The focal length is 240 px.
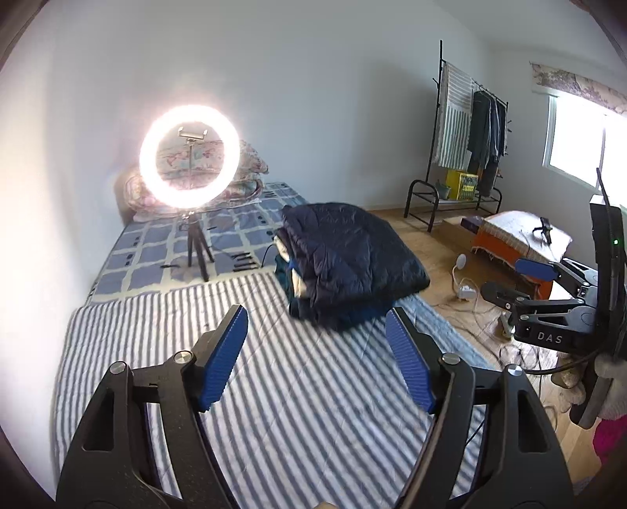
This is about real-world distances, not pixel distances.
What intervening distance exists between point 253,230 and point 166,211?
18.39 inches

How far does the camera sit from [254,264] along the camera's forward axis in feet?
2.454

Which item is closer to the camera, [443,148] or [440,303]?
[440,303]

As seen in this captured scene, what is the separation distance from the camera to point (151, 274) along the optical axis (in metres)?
0.639

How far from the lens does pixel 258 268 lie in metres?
0.730

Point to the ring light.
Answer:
(190,157)

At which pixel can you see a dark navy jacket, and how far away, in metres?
(353, 251), 0.561 metres

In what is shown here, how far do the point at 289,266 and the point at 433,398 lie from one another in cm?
55.1

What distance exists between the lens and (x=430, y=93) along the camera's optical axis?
174.6 cm

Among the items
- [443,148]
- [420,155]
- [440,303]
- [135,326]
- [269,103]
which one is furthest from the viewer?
[420,155]

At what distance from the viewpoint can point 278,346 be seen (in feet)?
1.557

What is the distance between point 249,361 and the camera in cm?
43.5

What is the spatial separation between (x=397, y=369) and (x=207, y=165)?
3.499ft

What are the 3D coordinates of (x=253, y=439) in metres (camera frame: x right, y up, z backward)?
(-0.099, -0.314, -0.290)

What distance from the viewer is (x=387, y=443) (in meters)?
0.291

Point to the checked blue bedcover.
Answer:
(157, 243)

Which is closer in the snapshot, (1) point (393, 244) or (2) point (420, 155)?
(1) point (393, 244)

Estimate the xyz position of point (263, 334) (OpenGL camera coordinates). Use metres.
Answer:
(-0.112, -0.193, -0.502)

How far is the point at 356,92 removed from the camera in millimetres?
1544

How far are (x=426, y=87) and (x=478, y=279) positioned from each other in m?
1.740
